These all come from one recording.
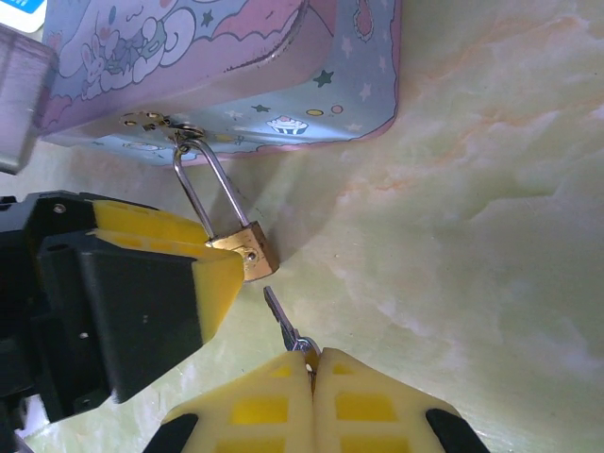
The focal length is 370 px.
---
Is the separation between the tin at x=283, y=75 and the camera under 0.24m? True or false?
True.
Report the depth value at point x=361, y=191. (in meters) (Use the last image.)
0.161m.
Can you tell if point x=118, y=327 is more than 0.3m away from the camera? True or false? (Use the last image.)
False.
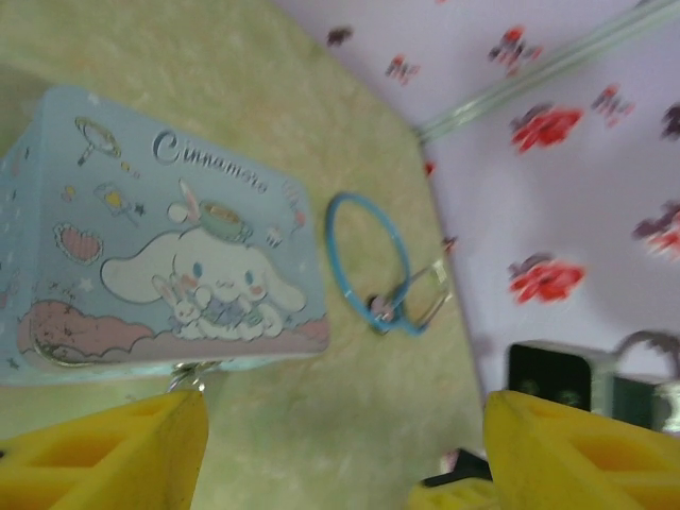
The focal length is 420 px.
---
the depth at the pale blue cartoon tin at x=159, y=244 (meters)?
0.202m.
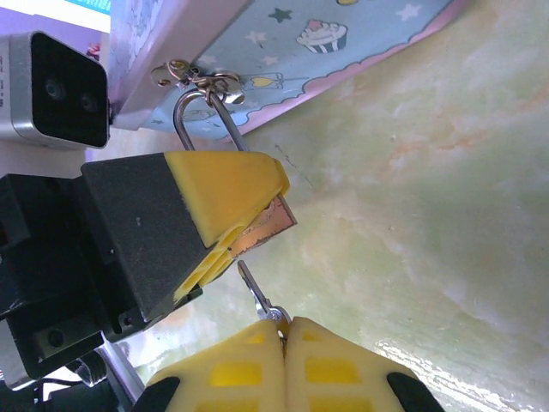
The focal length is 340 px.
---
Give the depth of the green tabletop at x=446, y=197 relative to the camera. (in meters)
0.114m.
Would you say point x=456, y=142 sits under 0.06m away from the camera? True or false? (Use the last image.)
False.
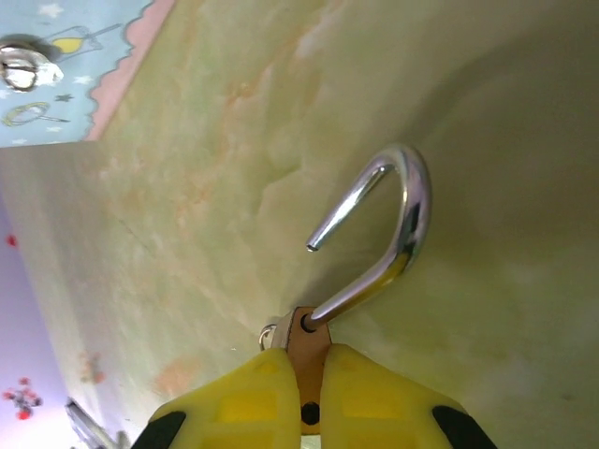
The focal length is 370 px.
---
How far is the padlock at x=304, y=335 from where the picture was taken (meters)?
0.097m.
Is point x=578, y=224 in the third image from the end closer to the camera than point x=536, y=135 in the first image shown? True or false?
False.
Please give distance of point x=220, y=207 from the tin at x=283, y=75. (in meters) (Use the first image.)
0.115m.
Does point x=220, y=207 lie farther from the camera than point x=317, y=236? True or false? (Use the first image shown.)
True.
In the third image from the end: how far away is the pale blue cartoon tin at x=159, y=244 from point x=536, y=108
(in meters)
0.763m.
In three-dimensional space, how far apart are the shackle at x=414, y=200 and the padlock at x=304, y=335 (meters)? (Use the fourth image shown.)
0.047m.
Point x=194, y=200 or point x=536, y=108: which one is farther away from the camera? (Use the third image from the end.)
Point x=536, y=108.
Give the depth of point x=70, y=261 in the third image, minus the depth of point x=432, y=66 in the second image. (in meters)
-0.599m.
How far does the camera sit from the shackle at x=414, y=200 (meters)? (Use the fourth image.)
0.073m.
